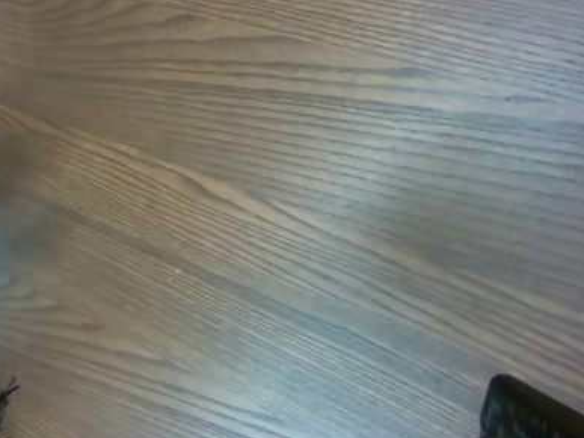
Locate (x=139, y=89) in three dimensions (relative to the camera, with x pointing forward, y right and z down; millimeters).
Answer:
(402, -129, -109)

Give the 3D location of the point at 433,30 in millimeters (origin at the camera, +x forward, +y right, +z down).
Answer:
(334, 93, -125)

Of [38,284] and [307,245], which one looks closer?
[307,245]

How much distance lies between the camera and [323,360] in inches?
14.73

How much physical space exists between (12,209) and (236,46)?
272mm

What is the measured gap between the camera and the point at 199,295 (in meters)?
0.40

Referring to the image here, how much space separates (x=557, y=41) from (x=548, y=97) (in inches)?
1.33

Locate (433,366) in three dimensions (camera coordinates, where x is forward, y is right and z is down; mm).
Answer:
(352, 98, 103)

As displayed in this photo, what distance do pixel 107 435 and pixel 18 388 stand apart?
113 mm

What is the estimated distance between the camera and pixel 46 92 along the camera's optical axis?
1.413ft

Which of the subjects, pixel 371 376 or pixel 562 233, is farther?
pixel 371 376

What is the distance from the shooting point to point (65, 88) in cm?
42.4

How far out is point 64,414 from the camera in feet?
1.49

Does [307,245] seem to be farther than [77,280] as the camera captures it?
No

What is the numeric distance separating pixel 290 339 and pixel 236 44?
23.1 centimetres

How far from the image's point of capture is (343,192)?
0.36 metres

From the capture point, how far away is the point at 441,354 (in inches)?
13.77

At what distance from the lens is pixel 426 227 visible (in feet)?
1.13

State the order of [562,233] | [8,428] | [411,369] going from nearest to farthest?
[562,233]
[411,369]
[8,428]

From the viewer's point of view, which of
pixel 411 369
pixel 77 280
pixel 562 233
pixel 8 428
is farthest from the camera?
pixel 8 428

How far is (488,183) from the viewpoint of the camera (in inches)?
13.08

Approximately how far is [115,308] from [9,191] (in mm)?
161

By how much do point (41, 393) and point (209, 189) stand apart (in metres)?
0.28
